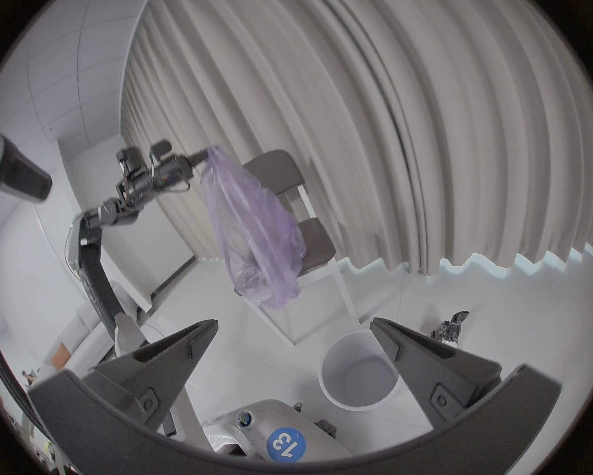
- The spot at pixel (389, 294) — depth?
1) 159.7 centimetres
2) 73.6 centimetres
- 2) 73.6 centimetres
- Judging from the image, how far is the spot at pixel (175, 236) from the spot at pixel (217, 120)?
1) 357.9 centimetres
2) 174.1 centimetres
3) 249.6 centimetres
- 3) 249.6 centimetres
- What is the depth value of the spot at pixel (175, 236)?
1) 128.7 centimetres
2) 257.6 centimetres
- 2) 257.6 centimetres
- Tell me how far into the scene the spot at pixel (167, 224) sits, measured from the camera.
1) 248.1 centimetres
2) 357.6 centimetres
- 1) 248.1 centimetres
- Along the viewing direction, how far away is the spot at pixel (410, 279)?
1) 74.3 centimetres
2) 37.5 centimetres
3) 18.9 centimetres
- 1) 74.3 centimetres
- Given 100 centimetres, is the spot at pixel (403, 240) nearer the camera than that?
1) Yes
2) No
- 1) Yes
